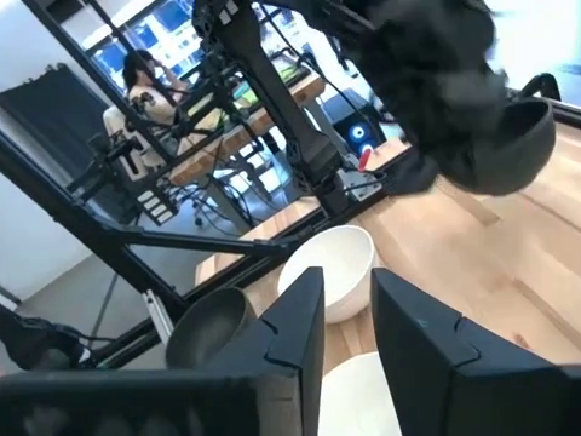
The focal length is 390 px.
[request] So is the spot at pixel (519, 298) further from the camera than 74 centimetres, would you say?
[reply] no
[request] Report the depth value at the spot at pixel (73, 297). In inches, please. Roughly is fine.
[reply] About 150 inches.
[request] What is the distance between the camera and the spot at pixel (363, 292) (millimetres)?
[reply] It's about 494 millimetres away.
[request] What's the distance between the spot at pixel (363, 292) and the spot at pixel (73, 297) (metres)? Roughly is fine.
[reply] Roughly 3.99 metres in a straight line.
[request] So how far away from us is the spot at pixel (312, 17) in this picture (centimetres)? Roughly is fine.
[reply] It's about 37 centimetres away.
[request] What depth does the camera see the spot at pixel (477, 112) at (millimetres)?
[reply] Close to 352 millimetres.
